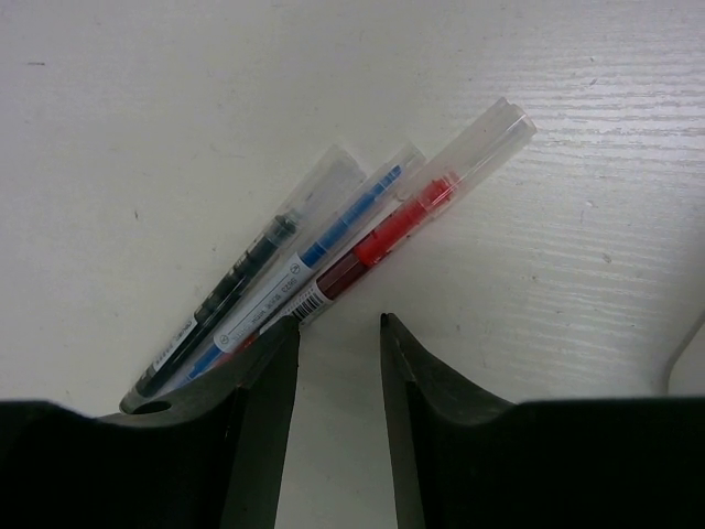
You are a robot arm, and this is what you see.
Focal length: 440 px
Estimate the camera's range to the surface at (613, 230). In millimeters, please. 128 millimeters.
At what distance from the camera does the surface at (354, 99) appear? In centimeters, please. 14.6 centimeters.
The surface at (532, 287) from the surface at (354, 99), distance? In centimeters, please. 8.4 centimeters.
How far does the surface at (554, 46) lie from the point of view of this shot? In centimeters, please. 12.7 centimeters.
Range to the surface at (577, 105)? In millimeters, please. 127 millimeters.
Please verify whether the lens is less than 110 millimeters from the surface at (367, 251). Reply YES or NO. NO.
